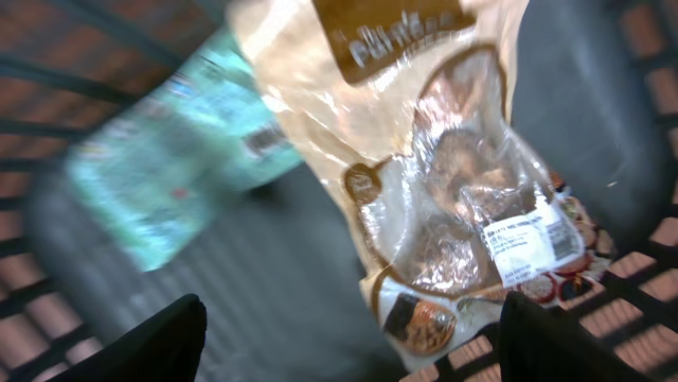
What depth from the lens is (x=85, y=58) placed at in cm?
14.2

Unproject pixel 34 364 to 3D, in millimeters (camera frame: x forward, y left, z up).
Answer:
(180, 162, -91)

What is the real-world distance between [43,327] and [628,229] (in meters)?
0.352

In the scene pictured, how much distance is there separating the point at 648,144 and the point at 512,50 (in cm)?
10.1

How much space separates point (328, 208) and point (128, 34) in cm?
13.5

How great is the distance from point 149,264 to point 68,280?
6.2 cm

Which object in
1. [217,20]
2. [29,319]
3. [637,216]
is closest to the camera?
[217,20]

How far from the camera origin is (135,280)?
0.739 feet

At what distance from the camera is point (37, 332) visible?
0.620ft

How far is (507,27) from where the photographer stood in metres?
0.190

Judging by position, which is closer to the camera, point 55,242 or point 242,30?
point 242,30

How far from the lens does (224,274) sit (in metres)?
0.226

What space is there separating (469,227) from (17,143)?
0.245 meters

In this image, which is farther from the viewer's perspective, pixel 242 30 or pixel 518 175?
pixel 518 175

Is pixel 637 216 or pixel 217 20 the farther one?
pixel 637 216

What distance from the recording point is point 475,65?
19.1 centimetres

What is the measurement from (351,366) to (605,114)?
229mm

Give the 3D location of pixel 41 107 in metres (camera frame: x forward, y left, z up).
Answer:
(0.155, 0.136, 0.038)

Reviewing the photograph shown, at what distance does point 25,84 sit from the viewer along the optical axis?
137 millimetres

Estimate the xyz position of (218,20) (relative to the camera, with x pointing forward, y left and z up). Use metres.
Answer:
(0.169, 0.060, 0.085)

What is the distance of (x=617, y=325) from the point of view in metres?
0.175

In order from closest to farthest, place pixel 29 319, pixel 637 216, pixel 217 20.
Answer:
pixel 217 20 → pixel 29 319 → pixel 637 216

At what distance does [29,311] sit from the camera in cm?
19.0
